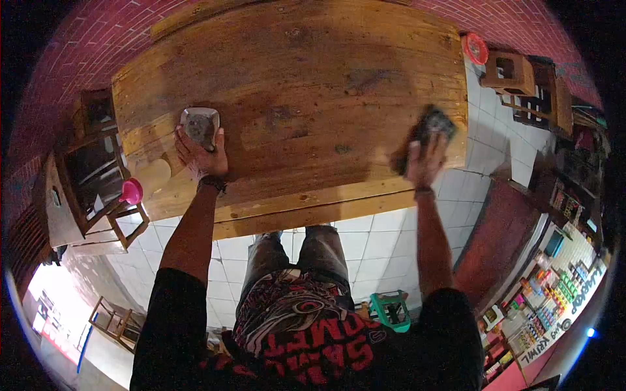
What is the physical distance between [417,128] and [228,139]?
1.628ft

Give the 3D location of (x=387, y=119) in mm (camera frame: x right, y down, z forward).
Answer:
(198, -218, 458)

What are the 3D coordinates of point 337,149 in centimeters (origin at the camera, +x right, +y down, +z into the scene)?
(6.7, -13.4, 48.2)

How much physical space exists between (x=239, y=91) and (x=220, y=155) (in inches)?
6.37

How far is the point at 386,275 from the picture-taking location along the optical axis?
71.64 inches

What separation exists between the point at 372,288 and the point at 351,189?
1563mm

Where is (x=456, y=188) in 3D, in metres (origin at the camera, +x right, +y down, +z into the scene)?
(1.304, -0.133, 1.448)

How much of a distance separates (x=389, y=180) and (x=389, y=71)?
0.472 m

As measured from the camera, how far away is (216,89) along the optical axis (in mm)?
378

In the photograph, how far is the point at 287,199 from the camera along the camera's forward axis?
2.601ft

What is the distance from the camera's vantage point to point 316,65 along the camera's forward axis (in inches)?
15.48

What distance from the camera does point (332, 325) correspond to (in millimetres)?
272

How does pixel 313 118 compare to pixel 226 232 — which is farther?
pixel 226 232

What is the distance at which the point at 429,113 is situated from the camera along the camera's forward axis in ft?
1.485

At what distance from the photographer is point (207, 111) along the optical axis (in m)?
0.393

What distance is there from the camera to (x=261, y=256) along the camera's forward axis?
758mm

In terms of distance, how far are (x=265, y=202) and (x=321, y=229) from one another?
0.979ft

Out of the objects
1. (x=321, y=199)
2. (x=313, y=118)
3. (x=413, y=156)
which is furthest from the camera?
(x=321, y=199)

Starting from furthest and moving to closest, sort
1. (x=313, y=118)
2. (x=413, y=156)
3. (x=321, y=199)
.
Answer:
(x=321, y=199)
(x=413, y=156)
(x=313, y=118)

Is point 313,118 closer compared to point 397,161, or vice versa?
point 313,118

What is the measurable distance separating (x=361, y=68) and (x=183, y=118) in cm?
45.5

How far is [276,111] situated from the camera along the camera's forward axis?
0.425m
